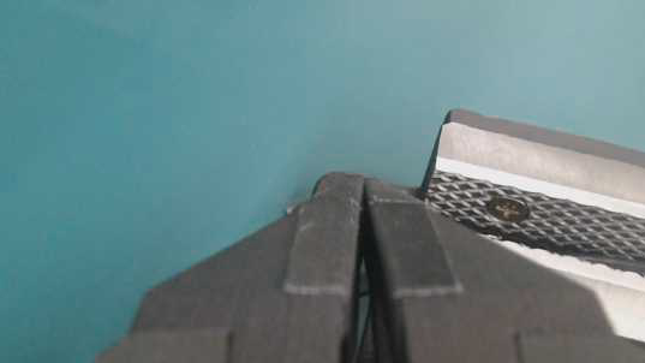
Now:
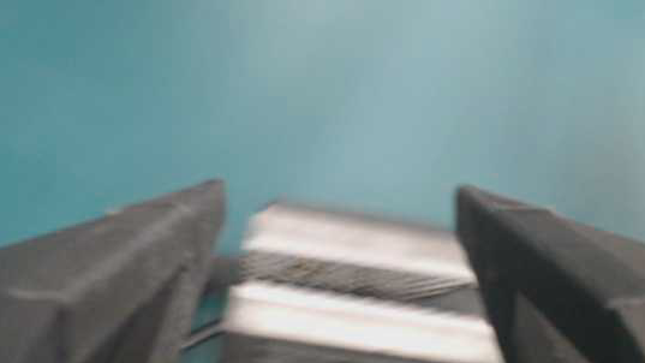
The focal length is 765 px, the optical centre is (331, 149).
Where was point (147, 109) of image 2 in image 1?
out of view
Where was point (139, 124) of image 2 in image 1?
[269, 10]
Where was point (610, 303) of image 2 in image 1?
on the gripper
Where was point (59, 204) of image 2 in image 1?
[164, 105]
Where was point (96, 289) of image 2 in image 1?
on the gripper
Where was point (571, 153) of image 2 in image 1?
out of view
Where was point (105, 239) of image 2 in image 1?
on the gripper
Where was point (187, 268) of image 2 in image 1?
on the gripper
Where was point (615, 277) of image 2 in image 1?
on the gripper
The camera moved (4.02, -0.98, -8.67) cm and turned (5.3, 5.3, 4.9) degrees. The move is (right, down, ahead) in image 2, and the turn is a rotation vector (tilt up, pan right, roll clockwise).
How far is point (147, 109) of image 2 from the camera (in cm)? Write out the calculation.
In image 1: out of view, so can't triangulate
Estimated depth ~ 37.6 cm
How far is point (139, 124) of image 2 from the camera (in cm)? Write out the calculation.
In image 1: (269, 10)
Lens distortion: small
Corrected for the turn = (269, 10) rotated by (-5.3, -5.3, -4.9) degrees = (190, 90)
Shift in x = 190 - 139 = 51 px
Pixels from centre = 190 - 331 = -141 px
Depth = (focal length * move right - pixels from centre * move ahead) / shift = (765 * 4.02 - (-141) * (-8.67)) / 51 = (3075.3 - 1222.47) / 51 = 1852.83 / 51 = 36.3 cm
